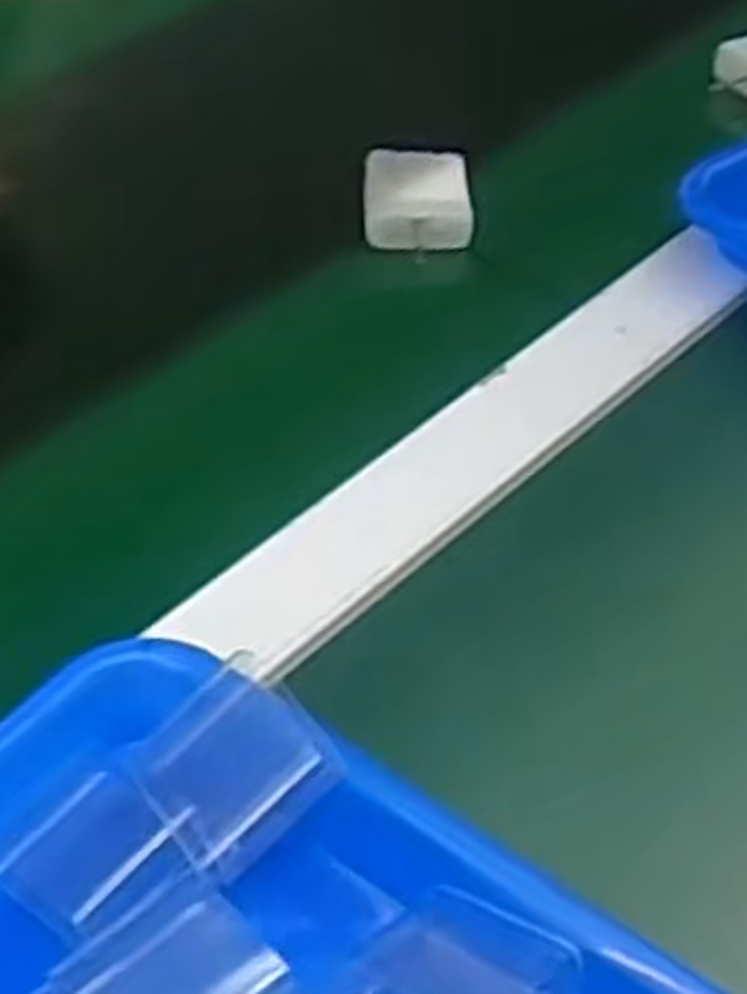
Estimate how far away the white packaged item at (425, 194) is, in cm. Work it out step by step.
Edges: (362, 202), (473, 202)
True span ≈ 4.6 cm
Span in the image = 473 - 362 = 111 px
Focal length ≈ 1380 px
Depth = focal length × true span / span in the image = 1380 × 4.6 / 111 = 57.2 cm
